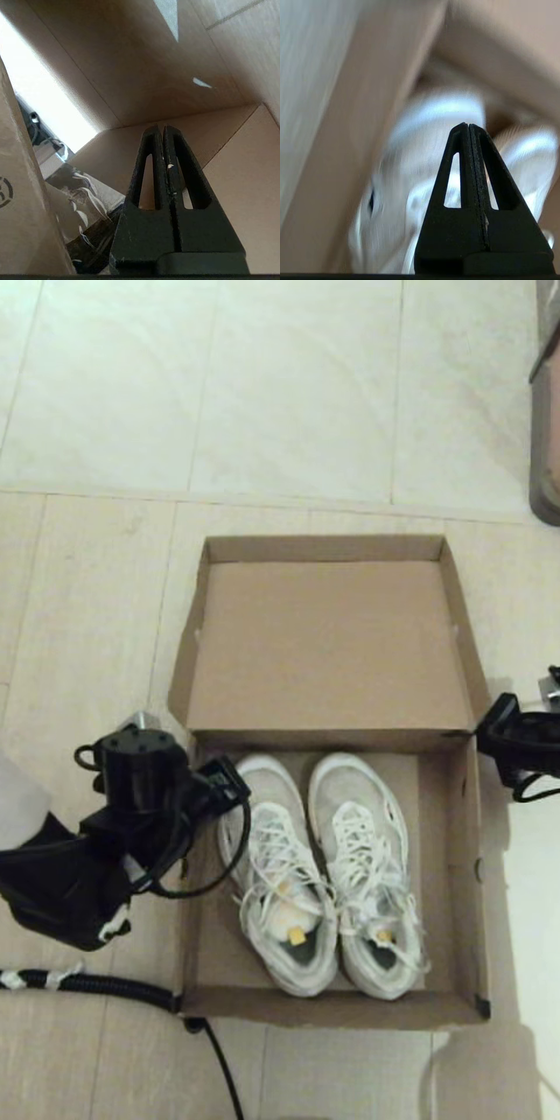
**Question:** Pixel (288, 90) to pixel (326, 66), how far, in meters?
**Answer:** 0.030 m

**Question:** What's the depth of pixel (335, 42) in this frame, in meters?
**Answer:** 0.181 m

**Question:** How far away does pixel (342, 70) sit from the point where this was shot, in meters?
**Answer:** 0.183 m

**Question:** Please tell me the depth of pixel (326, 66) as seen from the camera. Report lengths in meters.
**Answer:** 0.184 m

